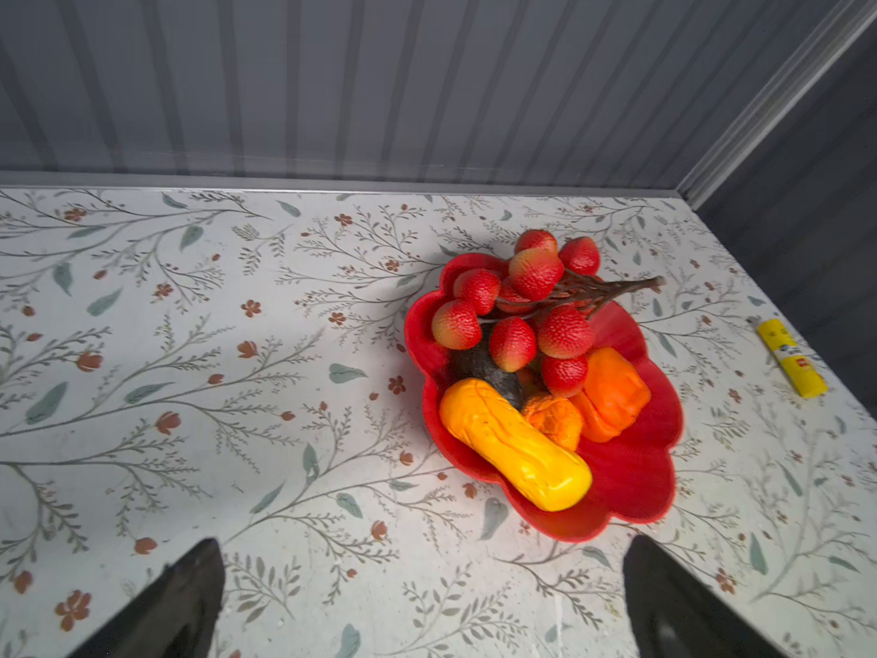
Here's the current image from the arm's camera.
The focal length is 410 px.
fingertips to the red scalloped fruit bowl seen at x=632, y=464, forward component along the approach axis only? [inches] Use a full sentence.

Only counting the approach direction, the red scalloped fruit bowl seen at x=632, y=464 is forward of the fingertip plane by 7.6 inches.

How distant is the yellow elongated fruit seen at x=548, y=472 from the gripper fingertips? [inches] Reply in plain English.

Straight-line range from the fingertips to the yellow elongated fruit seen at x=548, y=472: 8.5 inches.

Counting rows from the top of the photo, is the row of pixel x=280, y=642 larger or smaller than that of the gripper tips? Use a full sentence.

The row number is larger for pixel x=280, y=642.

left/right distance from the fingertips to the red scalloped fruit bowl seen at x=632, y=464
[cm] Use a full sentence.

The arm's lateral step to align the jaws with the red scalloped fruit bowl seen at x=632, y=464 is 18.0 centimeters to the right.

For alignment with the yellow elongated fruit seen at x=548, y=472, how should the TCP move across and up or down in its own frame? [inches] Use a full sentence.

Aligning the claw with the yellow elongated fruit seen at x=548, y=472 in the tool frame takes 3.6 inches to the right and 4.9 inches down.

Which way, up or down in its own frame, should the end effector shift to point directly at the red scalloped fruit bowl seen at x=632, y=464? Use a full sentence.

For pointing at the red scalloped fruit bowl seen at x=632, y=464, the required vertical shift in the tool frame is down.

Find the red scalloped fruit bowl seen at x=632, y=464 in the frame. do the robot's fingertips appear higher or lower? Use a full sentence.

In the frame, the robot's fingertips appear lower than the red scalloped fruit bowl seen at x=632, y=464.

